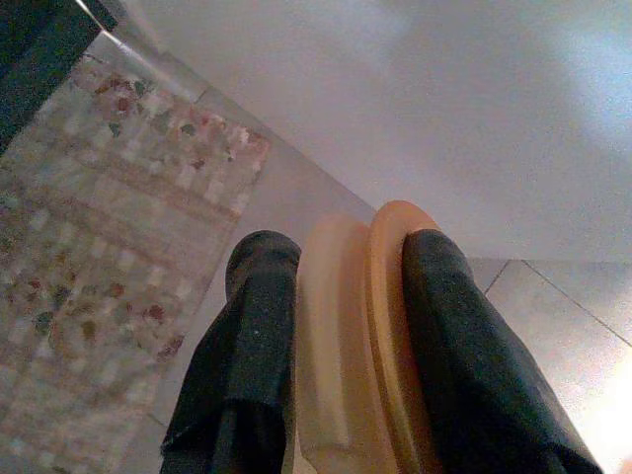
The camera sees point [605, 84] at a depth of 6.3 inches.
Looking at point [604, 185] and point [599, 16], the camera sits closer to point [599, 16].
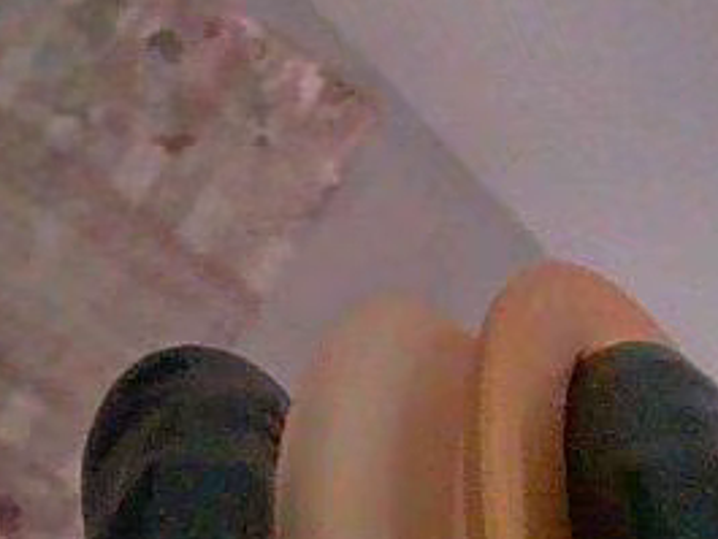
The camera sees point [364, 79] at a depth of 27.0 inches.
